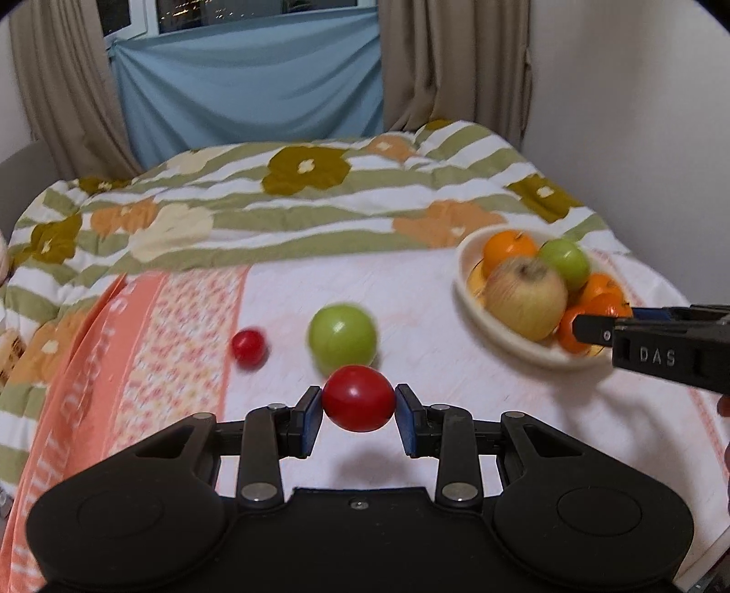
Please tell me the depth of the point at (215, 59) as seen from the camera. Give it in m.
Approximately 1.01 metres.

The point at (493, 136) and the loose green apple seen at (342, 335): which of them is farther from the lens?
The point at (493, 136).

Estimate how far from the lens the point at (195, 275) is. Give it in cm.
Approximately 37 centimetres.

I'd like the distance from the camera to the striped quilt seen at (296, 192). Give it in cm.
Approximately 85 centimetres.

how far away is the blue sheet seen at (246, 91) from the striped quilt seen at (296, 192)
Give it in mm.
Approximately 764 millimetres.

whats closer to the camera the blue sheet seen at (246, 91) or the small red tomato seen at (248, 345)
The small red tomato.

